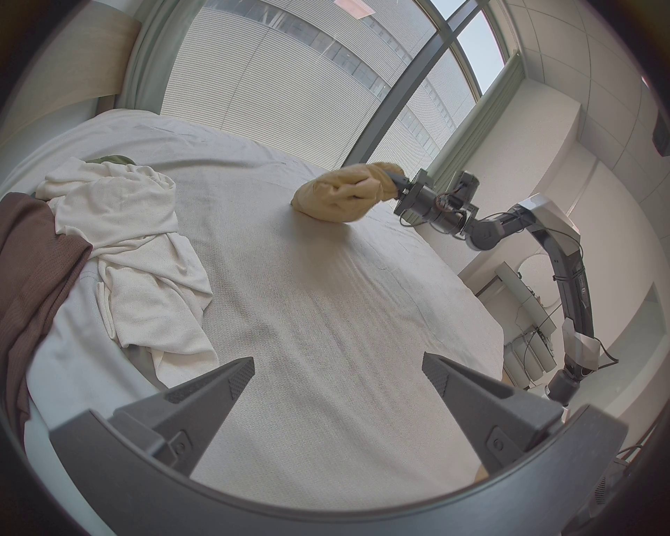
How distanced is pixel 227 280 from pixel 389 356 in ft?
0.814

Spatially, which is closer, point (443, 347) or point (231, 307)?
point (231, 307)

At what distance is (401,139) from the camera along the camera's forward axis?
1.278 metres

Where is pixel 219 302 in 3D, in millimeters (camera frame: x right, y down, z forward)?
(-127, 37, 176)

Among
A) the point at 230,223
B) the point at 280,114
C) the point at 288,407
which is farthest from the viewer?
the point at 280,114

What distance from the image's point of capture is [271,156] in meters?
0.703

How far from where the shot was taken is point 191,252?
0.177 meters

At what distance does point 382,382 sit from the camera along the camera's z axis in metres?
0.209

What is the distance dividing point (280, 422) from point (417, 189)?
431mm

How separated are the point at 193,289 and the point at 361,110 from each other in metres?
1.558

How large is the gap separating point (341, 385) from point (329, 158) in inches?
58.30

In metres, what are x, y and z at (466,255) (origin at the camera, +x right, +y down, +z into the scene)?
(1.384, -0.132, 1.652)

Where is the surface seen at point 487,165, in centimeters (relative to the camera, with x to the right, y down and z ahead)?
(159.6, -107.7, 138.3)

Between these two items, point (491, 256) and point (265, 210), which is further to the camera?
point (491, 256)

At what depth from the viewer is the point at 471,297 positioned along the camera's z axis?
796 mm

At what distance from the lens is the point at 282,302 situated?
221 millimetres

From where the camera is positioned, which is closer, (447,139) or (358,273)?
(358,273)

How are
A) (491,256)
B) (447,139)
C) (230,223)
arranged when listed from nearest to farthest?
(230,223) < (447,139) < (491,256)

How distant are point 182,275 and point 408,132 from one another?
177.8cm

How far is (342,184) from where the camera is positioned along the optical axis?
1.128ft

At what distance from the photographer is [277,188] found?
1.503ft

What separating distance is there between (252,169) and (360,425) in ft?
2.035

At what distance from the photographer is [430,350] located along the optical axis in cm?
31.0
